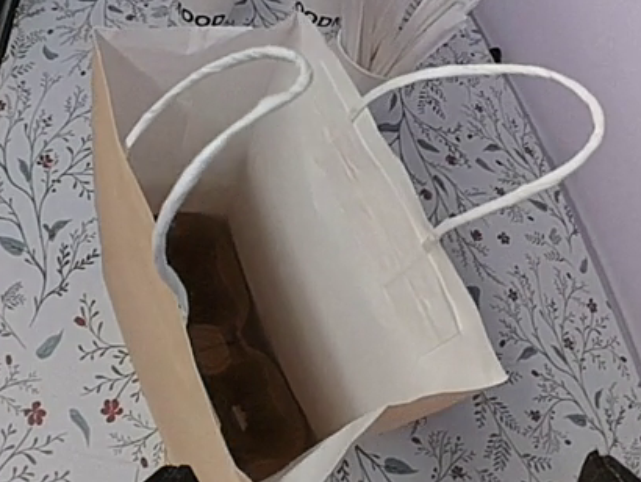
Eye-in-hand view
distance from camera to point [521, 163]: 26.9 in
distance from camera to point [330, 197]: 11.1 in
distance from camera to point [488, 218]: 24.0 in
